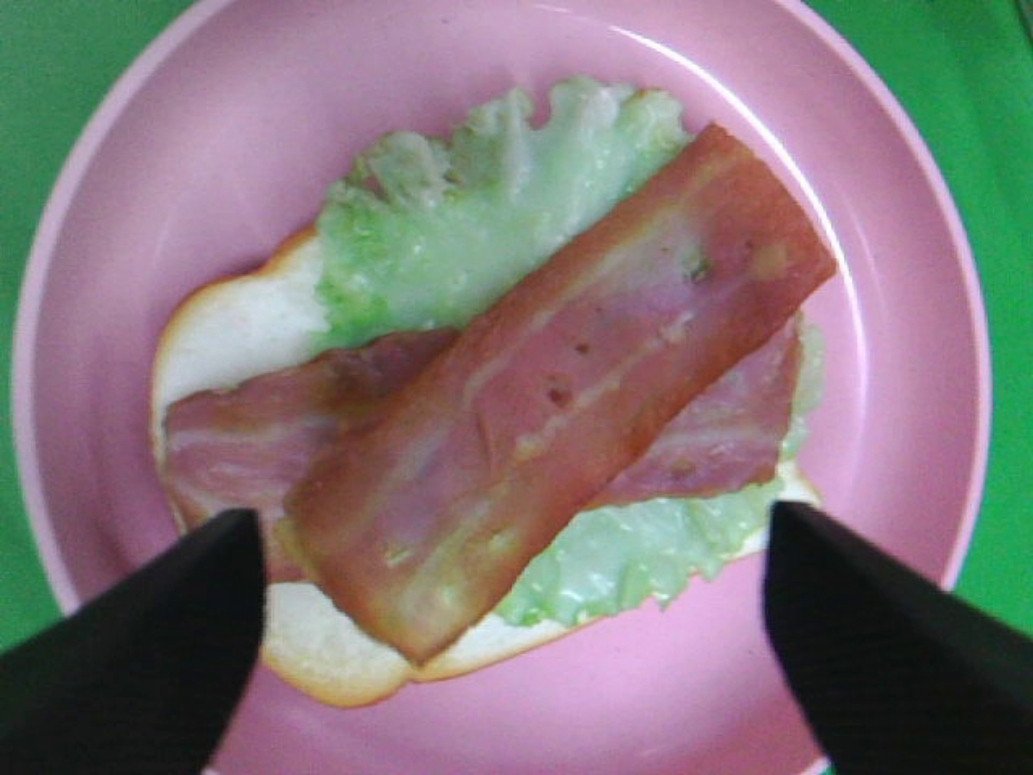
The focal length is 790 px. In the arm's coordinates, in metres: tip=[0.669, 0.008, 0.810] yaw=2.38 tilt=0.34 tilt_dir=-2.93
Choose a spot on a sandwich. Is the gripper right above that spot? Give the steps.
Sandwich: pixel (504, 402)
Where the gripper would land: (484, 516)
Gap right in the image: about 0.004 m
Gap up in the image: about 0.020 m
Image right, in the arm's axes = (cos(yaw), sin(yaw)) = (cos(2.38), sin(2.38)) = (-0.724, 0.690)
Image up, in the arm's axes = (-sin(yaw), cos(yaw)) = (-0.690, -0.724)
Move = gap right * image right + gap up * image up = 0.004 * (-0.724, 0.690) + 0.020 * (-0.690, -0.724) = (-0.017, -0.012) m
Target = tip + move = (0.669, 0.008) + (-0.017, -0.012) = (0.652, -0.004) m
Length of the move = sqrt((-0.017)^2 + (-0.012)^2) = 0.021 m
Lined up (within 0.02 m)? 0.021 >= 0.02, so no
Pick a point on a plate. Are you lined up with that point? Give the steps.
Plate: pixel (210, 154)
Where the gripper would land: (484, 516)
Gap right in the image: about -0.052 m
Gap up in the image: about 0.068 m
Image right, in the arm's axes = (cos(yaw), sin(yaw)) = (cos(2.38), sin(2.38)) = (-0.724, 0.690)
Image up, in the arm's axes = (-sin(yaw), cos(yaw)) = (-0.690, -0.724)
Move = gap right * image right + gap up * image up = -0.052 * (-0.724, 0.690) + 0.068 * (-0.690, -0.724) = (-0.009, -0.085) m
Target = tip + move = (0.669, 0.008) + (-0.009, -0.085) = (0.660, -0.077) m
Length of the move = sqrt((-0.009)^2 + (-0.085)^2) = 0.085 m
Lined up (within 0.02 m)? 0.085 >= 0.02, so no
